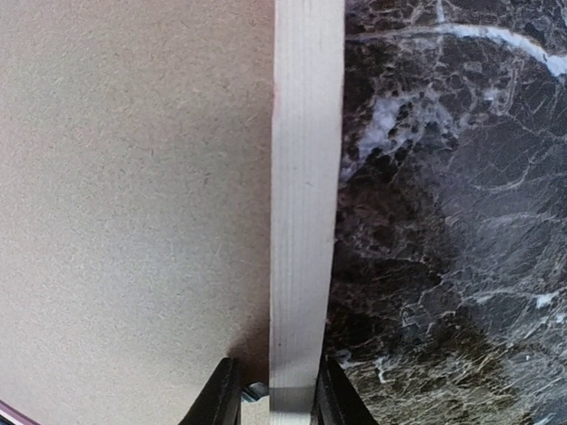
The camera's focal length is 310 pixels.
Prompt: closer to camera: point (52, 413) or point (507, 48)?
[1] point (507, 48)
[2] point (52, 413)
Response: [1] point (507, 48)

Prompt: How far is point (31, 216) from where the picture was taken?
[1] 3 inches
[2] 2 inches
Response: [1] 3 inches

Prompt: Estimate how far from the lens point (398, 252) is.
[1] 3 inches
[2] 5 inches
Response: [1] 3 inches

